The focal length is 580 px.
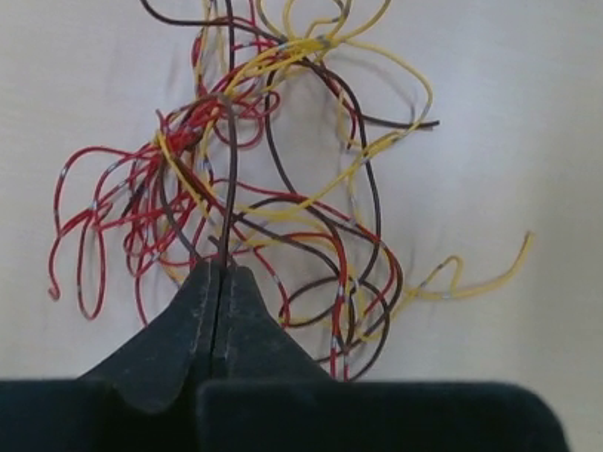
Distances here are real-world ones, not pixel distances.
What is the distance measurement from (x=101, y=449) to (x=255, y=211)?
18.6 centimetres

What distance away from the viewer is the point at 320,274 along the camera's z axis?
8.89 inches

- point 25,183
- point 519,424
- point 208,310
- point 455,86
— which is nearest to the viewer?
point 519,424

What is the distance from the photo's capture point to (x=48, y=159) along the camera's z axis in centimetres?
21.9

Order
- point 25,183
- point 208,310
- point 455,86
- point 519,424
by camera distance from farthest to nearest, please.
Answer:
point 455,86 > point 25,183 > point 208,310 > point 519,424

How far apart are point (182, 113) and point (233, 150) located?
0.025 m

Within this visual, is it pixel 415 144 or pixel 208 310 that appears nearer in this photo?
pixel 208 310

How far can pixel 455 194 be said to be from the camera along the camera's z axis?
235mm

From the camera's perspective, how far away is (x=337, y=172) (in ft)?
0.757

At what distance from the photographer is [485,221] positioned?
0.771 feet

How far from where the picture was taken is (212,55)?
230 mm

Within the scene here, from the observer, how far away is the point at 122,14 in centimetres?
22.8

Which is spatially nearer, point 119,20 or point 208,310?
point 208,310

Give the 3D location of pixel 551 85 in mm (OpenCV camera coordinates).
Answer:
(101, -57, 243)

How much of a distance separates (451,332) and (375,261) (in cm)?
4.0

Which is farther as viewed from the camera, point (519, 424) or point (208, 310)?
point (208, 310)

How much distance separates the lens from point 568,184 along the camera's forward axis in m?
0.240

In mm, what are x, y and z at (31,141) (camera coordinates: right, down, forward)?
(-107, -33, 219)

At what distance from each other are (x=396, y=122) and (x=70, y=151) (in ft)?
0.426

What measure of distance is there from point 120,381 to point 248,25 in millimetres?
187

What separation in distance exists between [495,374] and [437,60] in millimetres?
126

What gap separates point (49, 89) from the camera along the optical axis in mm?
222

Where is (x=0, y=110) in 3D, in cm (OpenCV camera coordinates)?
(-12.0, -4.6, 21.9)
